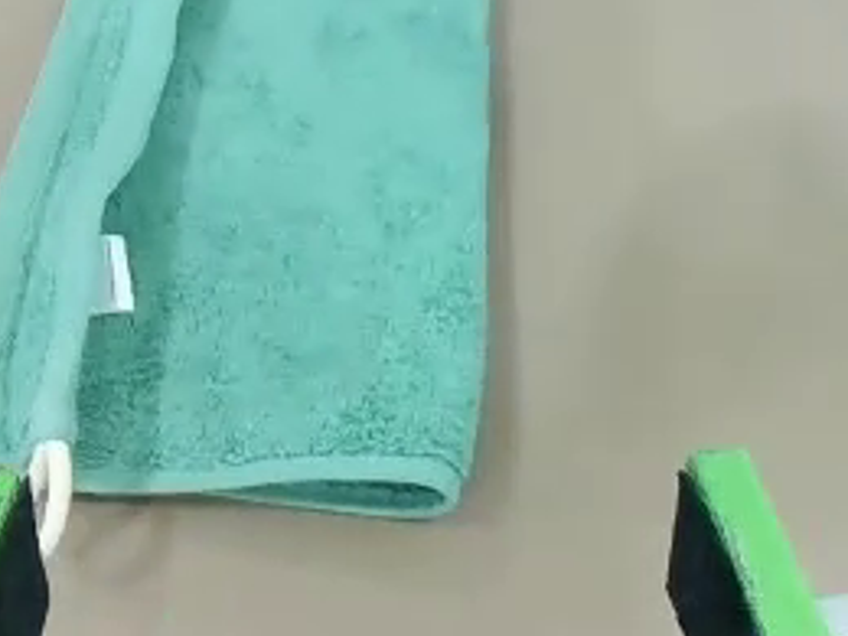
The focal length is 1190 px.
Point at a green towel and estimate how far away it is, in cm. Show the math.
Location: (262, 99)
Edge pixels: (22, 126), (483, 168)
Apparent span = sqrt((483 - 22)^2 + (168 - 126)^2) = 463 px
Physical span: about 16.8 cm
Depth = focal length * physical span / apparent span = 1190 * 16.8 / 463 = 43.2 cm
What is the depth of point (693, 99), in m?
0.446
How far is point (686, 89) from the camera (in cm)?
44.9
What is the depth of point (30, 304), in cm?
37.5
